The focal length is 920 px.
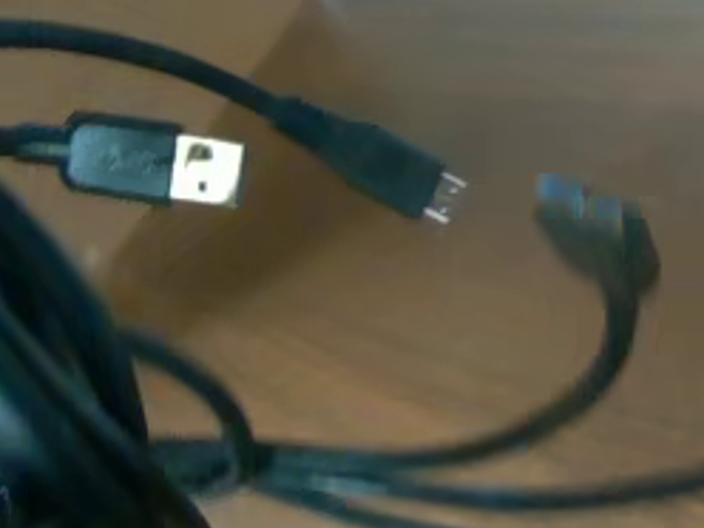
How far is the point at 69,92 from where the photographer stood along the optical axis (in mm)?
1027

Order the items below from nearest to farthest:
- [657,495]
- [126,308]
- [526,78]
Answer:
[657,495]
[526,78]
[126,308]

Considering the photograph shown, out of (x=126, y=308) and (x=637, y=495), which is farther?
(x=126, y=308)

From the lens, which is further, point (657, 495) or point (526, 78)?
point (526, 78)

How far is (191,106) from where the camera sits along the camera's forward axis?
1.106m

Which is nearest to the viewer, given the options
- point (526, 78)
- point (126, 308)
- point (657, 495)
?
point (657, 495)

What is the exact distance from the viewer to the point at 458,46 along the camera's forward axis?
2.884ft

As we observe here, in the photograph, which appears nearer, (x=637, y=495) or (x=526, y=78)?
(x=637, y=495)

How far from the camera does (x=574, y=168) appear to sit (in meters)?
0.678

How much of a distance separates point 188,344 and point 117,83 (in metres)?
0.338

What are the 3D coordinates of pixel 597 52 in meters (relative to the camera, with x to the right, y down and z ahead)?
(0.204, -0.176, 0.736)

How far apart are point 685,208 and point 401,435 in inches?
9.73

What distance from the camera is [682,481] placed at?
0.486m

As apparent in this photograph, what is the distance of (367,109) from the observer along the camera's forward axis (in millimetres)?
924

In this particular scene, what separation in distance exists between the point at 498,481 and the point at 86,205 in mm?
645

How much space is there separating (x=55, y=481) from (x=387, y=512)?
540 millimetres

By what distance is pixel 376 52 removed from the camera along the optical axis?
974 mm

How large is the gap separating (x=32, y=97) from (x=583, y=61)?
579 millimetres

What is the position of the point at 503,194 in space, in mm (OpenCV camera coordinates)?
(120, -55, 716)

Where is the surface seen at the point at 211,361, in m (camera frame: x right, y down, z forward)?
(-0.116, 0.083, 0.843)

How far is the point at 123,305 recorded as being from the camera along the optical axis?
1003 millimetres

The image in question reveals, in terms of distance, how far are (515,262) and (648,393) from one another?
16.5cm

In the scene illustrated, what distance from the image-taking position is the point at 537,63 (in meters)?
0.782
